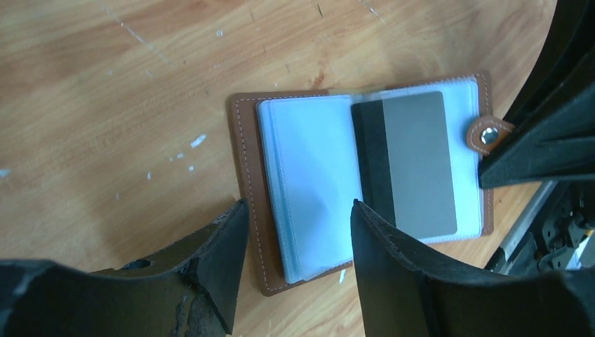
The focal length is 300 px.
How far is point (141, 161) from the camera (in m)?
0.131
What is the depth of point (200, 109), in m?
0.143
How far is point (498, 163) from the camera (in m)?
0.168
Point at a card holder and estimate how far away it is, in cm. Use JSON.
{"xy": [273, 283], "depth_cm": 16.0}
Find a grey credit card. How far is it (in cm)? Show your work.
Position in the image: (399, 124)
Edge pixels: (360, 174), (449, 162)
Size in pixels = sqrt((449 - 360)**2 + (174 - 162)**2) = 90 px
True size ~ 5.2 cm
Depth = focal length * true size / size in pixels = 300 * 5.2 / 90 = 17.3 cm
